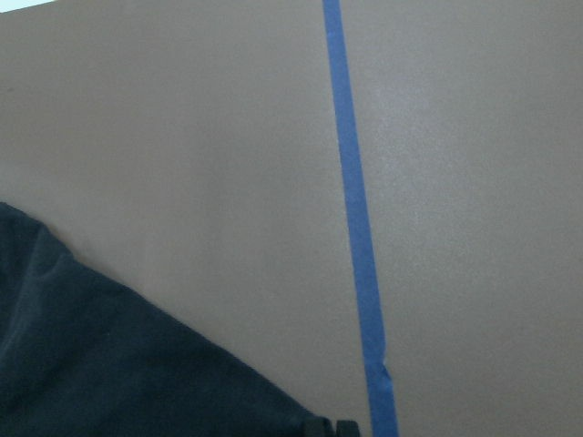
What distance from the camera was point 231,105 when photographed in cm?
24.3

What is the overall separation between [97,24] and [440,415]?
316 millimetres

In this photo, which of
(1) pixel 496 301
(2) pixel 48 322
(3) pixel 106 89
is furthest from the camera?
(3) pixel 106 89

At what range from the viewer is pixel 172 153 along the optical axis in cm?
23.7

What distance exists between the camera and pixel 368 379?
17.2cm

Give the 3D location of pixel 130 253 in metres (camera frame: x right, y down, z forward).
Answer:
(-0.083, 0.019, 0.216)

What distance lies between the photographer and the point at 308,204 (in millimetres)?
209

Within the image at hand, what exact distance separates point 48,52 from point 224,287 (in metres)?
0.221

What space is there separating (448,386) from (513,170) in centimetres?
10.3

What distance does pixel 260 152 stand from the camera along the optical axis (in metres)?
0.226

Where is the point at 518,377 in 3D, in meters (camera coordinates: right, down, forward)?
(0.087, 0.062, 0.163)

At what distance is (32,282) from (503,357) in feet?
0.721

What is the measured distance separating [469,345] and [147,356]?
138 millimetres

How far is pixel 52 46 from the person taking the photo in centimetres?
29.3

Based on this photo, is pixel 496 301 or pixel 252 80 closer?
pixel 496 301

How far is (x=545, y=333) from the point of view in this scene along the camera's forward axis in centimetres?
16.7

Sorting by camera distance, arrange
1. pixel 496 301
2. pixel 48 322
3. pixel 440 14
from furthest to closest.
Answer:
pixel 440 14 > pixel 48 322 > pixel 496 301

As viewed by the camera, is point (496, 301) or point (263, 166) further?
point (263, 166)

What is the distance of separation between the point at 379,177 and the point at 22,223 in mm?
189

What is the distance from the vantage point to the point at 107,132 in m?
0.252

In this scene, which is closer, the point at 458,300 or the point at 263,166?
the point at 458,300

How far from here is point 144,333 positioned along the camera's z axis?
193 mm

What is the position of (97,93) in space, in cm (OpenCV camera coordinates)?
(-12.3, -7.9, 26.7)
